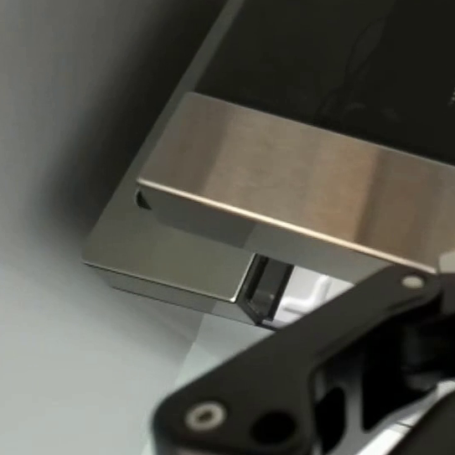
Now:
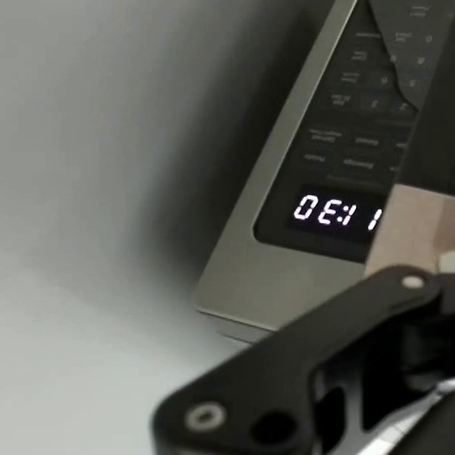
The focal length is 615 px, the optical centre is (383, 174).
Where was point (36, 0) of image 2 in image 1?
out of view
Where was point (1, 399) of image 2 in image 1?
out of view
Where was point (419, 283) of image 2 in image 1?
on the gripper
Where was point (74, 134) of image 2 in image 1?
out of view
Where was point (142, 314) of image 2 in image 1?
[45, 273]
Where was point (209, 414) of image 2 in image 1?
on the gripper
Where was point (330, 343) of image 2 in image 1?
on the gripper
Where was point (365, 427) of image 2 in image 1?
on the gripper
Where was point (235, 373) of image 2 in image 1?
on the gripper
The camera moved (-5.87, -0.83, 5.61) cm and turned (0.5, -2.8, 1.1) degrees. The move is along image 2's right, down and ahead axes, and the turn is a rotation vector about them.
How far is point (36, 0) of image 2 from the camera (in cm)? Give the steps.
Match in image 1: out of view, so can't triangulate
Depth by eye ~ 25.3 cm
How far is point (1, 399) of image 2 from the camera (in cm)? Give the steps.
Match in image 1: out of view, so can't triangulate
Depth by eye ~ 27.3 cm
